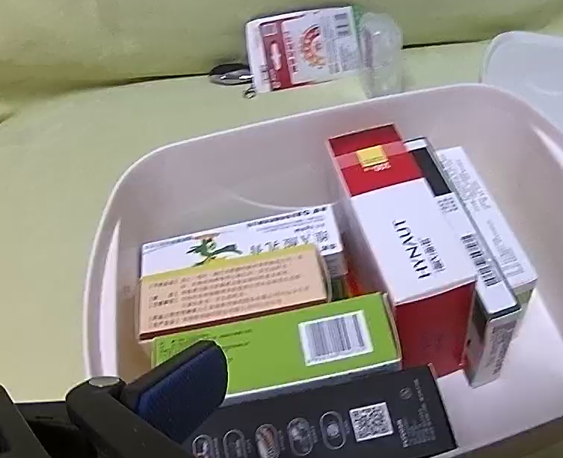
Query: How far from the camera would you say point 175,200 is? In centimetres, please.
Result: 37.2
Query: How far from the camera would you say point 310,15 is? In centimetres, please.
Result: 59.2
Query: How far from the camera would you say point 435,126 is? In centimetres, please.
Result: 36.6
